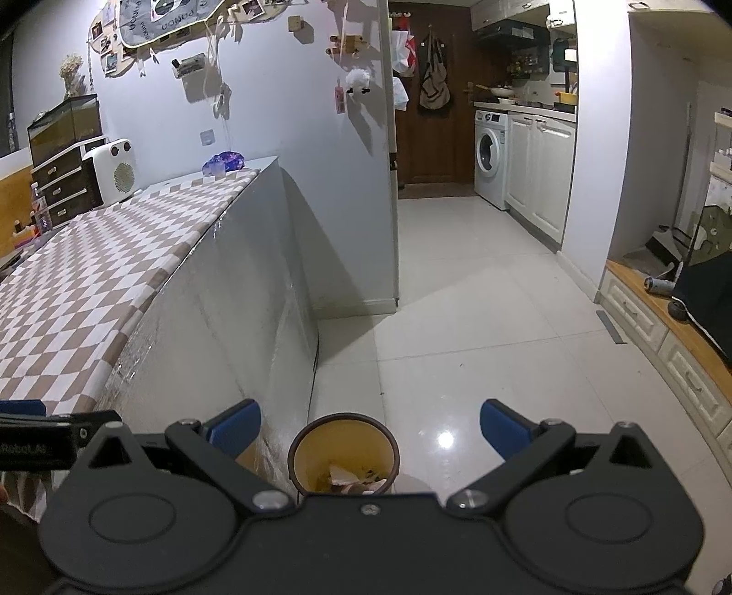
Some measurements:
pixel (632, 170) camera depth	43.2 inches
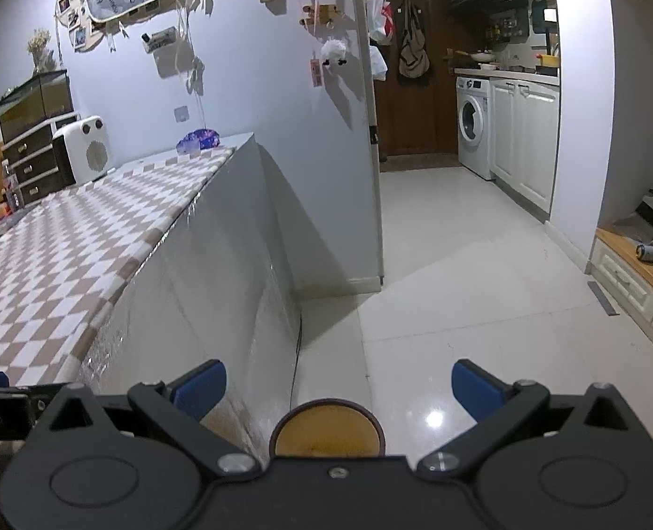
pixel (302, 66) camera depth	41.9 inches
